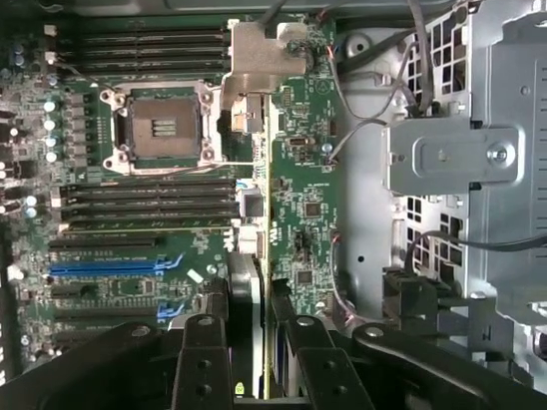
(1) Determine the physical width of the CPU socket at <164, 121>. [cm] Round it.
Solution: Around 9 cm.
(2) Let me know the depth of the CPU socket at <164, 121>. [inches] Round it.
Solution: Around 13 in.
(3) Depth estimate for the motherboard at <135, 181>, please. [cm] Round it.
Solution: Around 33 cm.
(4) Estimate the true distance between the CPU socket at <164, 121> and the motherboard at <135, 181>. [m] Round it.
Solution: Around 0.06 m.
